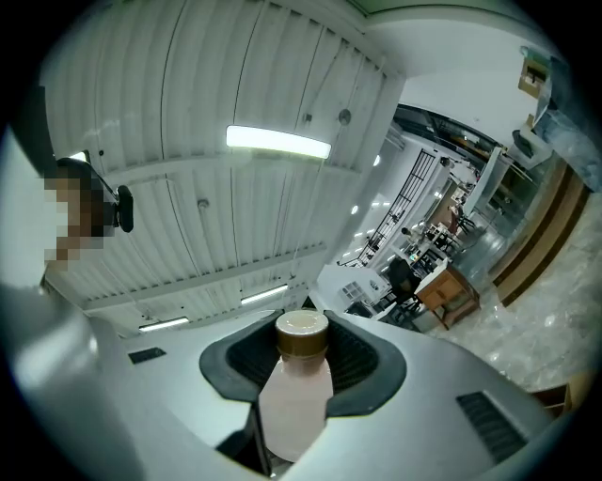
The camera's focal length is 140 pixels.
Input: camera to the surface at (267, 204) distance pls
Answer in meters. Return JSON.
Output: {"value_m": 2.012}
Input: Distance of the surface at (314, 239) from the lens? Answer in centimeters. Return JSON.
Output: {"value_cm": 329.3}
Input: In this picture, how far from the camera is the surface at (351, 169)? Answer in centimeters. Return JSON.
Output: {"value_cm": 235.8}
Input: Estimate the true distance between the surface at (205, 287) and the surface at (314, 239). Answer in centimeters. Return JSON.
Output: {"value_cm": 245.2}
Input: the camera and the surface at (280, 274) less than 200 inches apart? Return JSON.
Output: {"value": true}
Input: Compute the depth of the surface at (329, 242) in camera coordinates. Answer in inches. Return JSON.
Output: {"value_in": 135.6}
